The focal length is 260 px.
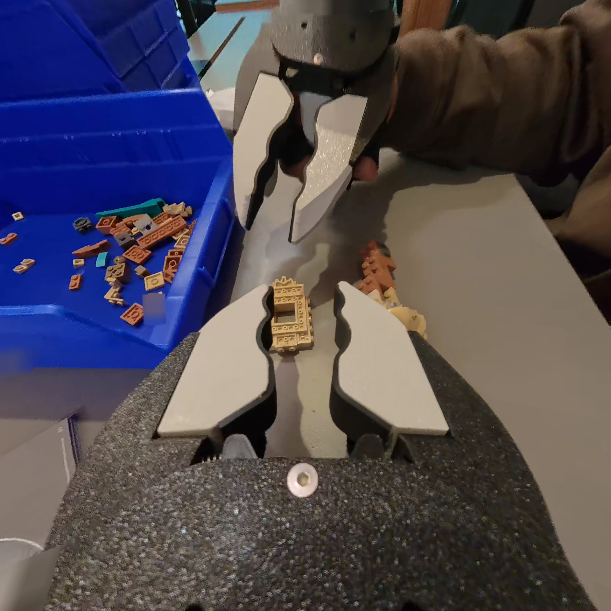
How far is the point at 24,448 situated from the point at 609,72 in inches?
20.89

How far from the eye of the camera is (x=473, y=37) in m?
0.225

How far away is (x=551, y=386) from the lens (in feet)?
0.537

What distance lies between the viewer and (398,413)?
0.216ft

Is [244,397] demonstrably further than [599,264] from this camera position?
No

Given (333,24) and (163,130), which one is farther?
(163,130)

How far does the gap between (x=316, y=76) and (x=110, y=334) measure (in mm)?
186

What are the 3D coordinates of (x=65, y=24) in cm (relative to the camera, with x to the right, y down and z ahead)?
(-18.7, -21.8, 19.9)

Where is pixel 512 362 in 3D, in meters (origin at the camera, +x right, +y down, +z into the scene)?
(0.140, 0.038, 0.174)

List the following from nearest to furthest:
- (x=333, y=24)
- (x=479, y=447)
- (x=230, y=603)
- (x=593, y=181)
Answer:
1. (x=230, y=603)
2. (x=479, y=447)
3. (x=333, y=24)
4. (x=593, y=181)

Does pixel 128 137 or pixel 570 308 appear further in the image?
pixel 128 137

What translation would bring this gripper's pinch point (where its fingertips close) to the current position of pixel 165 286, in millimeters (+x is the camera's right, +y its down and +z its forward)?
(-125, -8, 87)

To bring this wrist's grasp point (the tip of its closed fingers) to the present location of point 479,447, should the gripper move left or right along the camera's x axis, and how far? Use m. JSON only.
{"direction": "right", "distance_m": 0.040}

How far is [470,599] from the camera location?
0.037 meters

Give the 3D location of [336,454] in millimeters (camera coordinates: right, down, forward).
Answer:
(18, 89, 153)

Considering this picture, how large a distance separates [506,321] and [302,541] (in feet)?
0.697

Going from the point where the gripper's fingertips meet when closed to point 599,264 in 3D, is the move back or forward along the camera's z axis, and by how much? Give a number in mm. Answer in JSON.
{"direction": "forward", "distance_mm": 64}

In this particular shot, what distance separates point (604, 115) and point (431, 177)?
142 mm

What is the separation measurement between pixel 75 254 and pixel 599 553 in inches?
16.67

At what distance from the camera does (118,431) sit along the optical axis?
62mm

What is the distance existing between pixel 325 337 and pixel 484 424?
0.134 meters

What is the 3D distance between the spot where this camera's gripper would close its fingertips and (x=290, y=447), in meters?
0.097

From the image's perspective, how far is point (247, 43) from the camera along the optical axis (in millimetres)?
880

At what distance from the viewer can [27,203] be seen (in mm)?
292

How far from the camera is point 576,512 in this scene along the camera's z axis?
0.131 m

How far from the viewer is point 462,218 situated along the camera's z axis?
0.251m

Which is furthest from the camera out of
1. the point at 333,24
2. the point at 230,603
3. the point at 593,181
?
the point at 593,181
